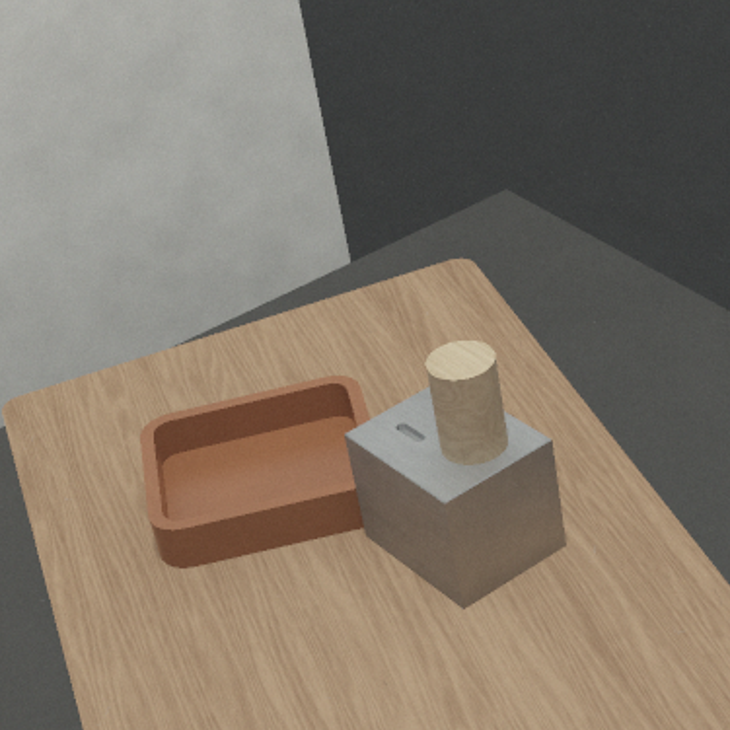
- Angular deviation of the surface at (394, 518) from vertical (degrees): 0°
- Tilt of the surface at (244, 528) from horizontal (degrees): 90°
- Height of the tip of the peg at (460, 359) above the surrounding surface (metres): 0.04 m
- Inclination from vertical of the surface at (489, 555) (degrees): 0°
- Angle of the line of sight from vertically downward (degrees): 57°
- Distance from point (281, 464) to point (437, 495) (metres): 0.15 m
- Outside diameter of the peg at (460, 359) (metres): 0.03 m
